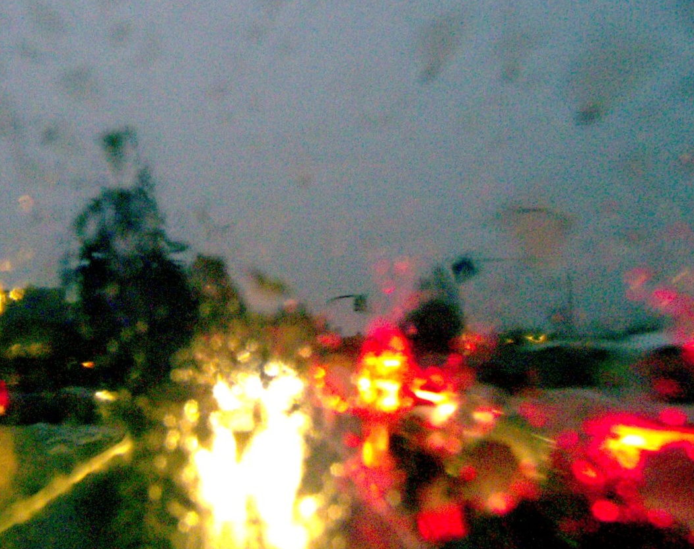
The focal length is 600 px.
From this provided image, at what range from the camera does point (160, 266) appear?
3283 centimetres

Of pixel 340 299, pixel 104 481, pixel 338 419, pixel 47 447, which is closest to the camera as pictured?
pixel 104 481

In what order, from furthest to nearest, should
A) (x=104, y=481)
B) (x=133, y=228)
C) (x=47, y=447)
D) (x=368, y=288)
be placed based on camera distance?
(x=368, y=288) > (x=133, y=228) > (x=47, y=447) > (x=104, y=481)

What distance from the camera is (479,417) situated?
6.88 m

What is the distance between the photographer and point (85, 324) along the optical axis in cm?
3042

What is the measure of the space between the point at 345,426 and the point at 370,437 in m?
0.69

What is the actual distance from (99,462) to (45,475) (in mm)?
1220

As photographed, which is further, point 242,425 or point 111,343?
point 111,343

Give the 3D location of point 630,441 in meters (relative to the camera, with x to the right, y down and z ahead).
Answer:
(1.73, 1.10, 4.40)

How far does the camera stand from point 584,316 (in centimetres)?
3054

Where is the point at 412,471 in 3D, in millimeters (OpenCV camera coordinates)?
(868, 2831, 8967)

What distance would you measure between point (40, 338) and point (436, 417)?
108 feet

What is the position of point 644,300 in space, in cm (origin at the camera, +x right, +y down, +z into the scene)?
(2307, 257, 5815)

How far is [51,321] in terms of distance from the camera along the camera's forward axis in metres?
51.6

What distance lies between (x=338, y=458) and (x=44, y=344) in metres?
32.8

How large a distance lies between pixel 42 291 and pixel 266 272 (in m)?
27.1

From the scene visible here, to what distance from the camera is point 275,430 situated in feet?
50.6

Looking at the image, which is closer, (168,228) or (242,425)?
(242,425)

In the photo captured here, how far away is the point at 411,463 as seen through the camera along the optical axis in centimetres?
907

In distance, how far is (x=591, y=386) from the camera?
15.5 feet

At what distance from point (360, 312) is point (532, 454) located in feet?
118

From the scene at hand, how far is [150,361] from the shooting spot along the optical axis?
29.5 meters

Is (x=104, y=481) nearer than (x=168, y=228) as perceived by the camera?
Yes
